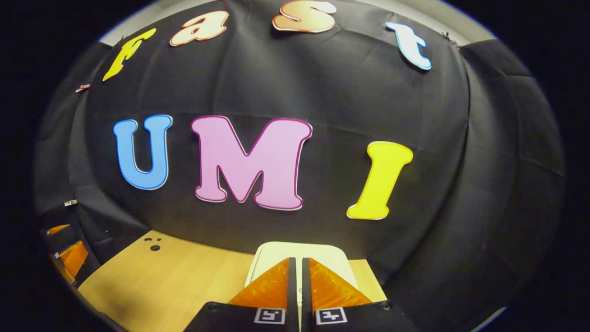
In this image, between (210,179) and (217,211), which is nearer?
(210,179)

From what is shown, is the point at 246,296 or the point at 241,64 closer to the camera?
the point at 246,296

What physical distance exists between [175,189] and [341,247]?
0.673m

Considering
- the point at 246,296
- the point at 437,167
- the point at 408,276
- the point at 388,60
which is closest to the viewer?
the point at 246,296

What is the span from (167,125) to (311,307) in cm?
61.2

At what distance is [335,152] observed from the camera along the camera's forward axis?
0.491 meters

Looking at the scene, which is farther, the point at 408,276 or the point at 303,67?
the point at 408,276

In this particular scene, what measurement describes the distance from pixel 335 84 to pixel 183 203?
0.669 metres

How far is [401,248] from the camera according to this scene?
1.981ft

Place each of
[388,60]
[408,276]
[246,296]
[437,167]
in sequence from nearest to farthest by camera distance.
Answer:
[246,296]
[388,60]
[437,167]
[408,276]

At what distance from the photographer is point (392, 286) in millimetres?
590

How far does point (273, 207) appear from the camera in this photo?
54.7cm

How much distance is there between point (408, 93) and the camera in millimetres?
436

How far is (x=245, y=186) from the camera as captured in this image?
523mm

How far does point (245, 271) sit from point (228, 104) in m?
0.676

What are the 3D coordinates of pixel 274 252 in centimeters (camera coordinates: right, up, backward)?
(-4.7, -21.6, -35.8)

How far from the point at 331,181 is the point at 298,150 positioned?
0.462 feet

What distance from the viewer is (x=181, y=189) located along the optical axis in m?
0.533

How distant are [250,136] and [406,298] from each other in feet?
3.211

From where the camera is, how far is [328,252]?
1.203ft

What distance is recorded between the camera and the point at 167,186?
0.527 meters

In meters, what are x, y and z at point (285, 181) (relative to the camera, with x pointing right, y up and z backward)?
(-0.027, -0.052, -0.517)

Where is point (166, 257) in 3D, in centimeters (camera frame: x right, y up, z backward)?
(-57.6, -43.5, -54.0)
